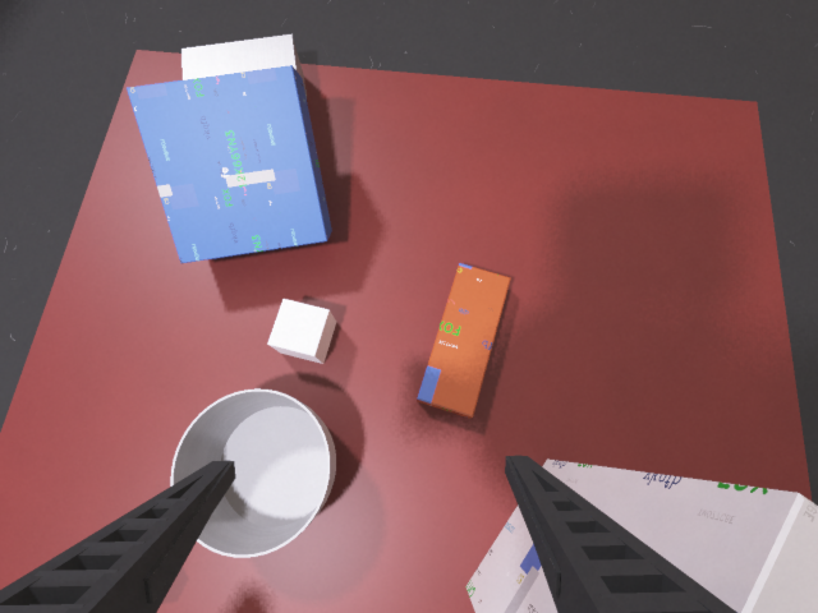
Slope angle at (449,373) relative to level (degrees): 0
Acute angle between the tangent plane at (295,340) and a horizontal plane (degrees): 0
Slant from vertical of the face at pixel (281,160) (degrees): 55
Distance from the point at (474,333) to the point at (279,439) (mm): 121
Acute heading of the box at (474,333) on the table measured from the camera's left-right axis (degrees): 72
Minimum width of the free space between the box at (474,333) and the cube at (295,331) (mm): 57
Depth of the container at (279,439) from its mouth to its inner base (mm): 41
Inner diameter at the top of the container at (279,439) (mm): 69
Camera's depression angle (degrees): 73
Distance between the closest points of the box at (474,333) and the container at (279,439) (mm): 48
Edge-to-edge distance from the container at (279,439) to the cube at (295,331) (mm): 23
